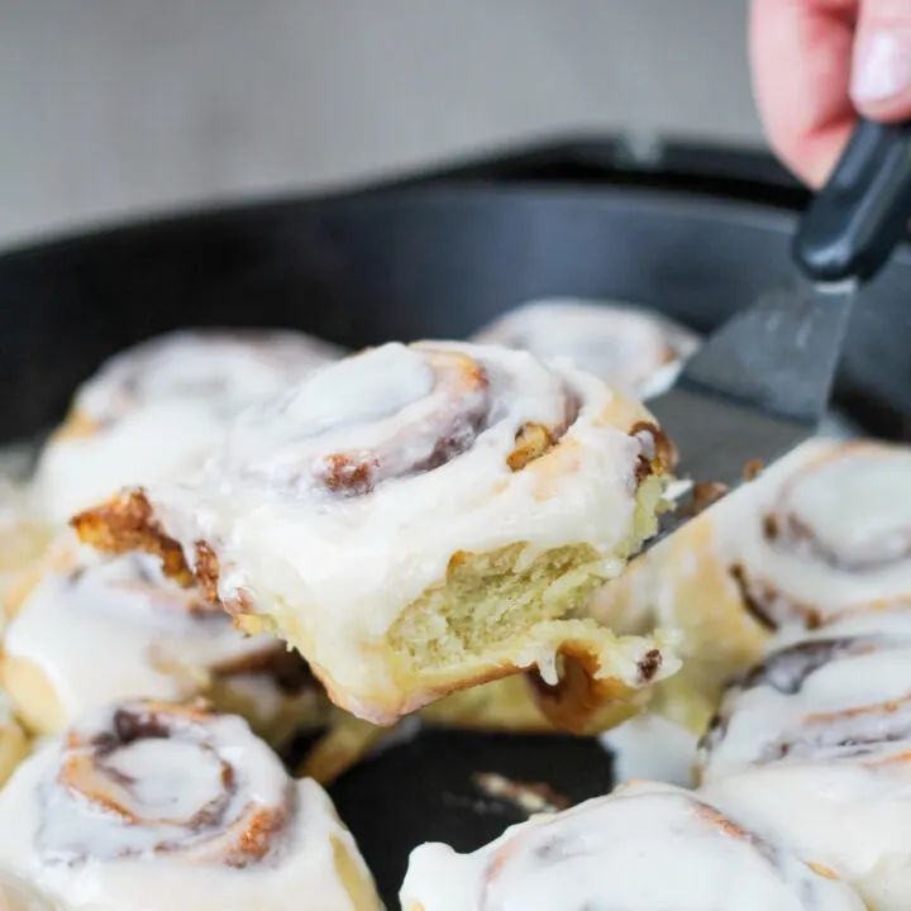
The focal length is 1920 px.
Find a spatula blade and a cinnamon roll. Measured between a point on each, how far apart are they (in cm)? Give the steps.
Spatula blade: at (754, 389), depth ≈ 33.8 cm
Cinnamon roll: at (423, 525), depth ≈ 28.3 cm
Difference across the image ≈ 6.2 cm
Depth difference = 33.8 - 28.3 = 5.5 cm
Straight-line distance = sqrt(difference across the image^2 + depth difference^2) = sqrt(6.2^2 + 5.5^2) = 8.3 cm
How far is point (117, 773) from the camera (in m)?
0.31
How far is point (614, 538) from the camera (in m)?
0.29
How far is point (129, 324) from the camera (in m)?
0.45
